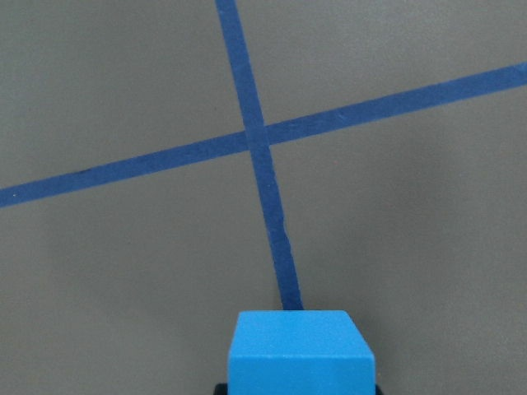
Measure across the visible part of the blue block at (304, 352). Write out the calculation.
Real size: about 4.5 cm
Edges: (230, 352), (371, 352)
Size in the image = 371 - 230 = 141 px
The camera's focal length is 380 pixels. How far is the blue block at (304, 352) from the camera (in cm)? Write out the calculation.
Depth = focal length * real size / size in the image = 380 * 4.5 / 141 = 12.1 cm
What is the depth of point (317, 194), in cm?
18.4
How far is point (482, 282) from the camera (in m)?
0.174
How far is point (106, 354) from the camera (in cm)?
20.0
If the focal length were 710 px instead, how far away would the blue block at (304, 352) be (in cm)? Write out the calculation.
Depth = focal length * real size / size in the image = 710 * 4.5 / 141 = 22.7 cm
